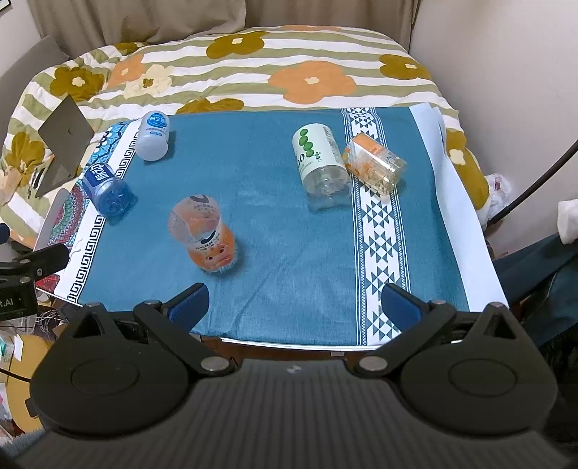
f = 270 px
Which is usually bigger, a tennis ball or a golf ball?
A tennis ball
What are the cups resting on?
They are on a blue cloth with patterned white bands.
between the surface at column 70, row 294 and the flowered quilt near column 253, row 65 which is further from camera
I think the flowered quilt near column 253, row 65.
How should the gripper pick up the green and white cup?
Grip it gently around its sides so that it isn't crushed.
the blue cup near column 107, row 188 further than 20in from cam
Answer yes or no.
no
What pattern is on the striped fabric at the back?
Large flowers
